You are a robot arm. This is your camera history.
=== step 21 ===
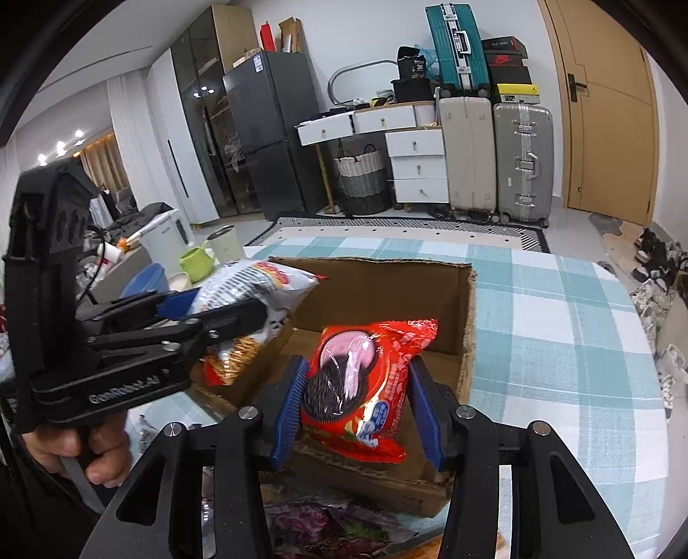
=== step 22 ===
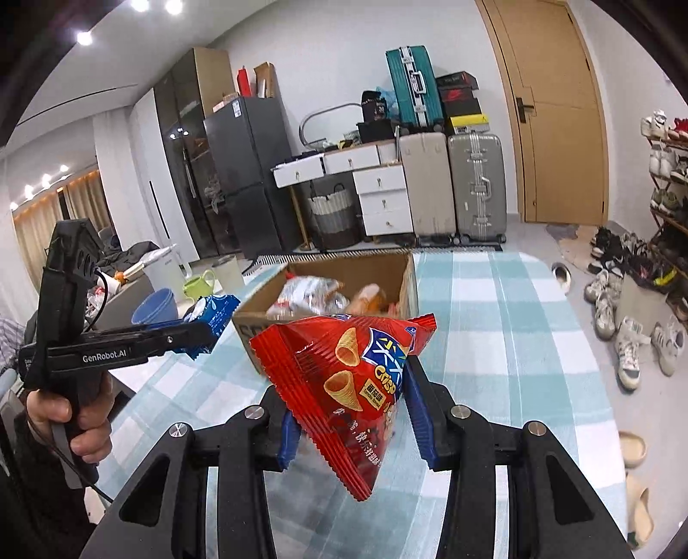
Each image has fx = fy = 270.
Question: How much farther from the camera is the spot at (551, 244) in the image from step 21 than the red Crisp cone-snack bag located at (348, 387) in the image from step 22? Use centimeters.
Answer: 128 centimeters.

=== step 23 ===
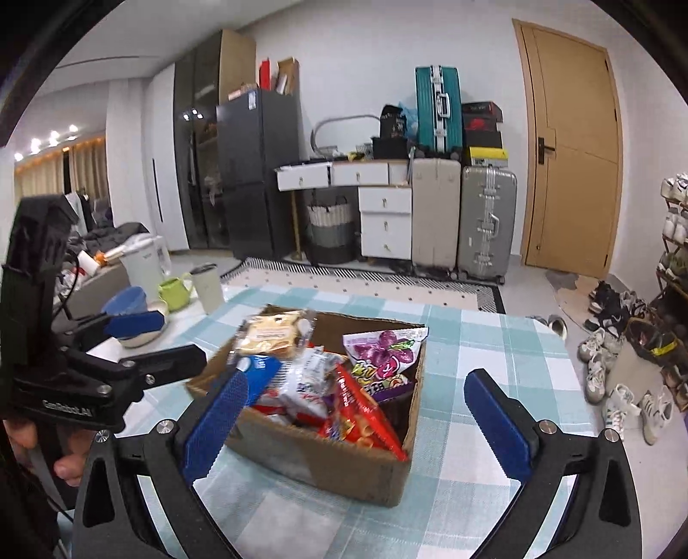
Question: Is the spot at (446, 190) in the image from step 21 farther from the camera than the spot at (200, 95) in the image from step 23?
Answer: No.

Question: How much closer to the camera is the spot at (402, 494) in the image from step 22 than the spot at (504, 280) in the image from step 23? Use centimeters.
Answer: 162 centimeters.

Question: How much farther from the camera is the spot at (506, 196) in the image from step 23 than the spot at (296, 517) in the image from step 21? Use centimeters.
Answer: 141 centimeters.

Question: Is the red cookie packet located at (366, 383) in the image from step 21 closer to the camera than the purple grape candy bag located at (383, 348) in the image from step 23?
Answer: Yes.

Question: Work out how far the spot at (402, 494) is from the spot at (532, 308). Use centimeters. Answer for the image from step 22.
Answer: 38 centimeters.

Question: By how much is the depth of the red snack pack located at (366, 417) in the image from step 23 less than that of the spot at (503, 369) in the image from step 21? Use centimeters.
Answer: 5 centimeters.

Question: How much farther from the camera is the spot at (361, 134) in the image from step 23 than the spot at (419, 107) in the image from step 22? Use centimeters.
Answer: 61 centimeters.

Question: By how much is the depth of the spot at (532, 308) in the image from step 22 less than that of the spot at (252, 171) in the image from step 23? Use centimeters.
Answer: 175 centimeters.

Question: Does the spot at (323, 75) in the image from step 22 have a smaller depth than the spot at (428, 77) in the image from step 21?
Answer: No.

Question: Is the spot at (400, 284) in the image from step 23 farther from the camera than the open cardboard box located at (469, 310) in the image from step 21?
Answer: Yes.

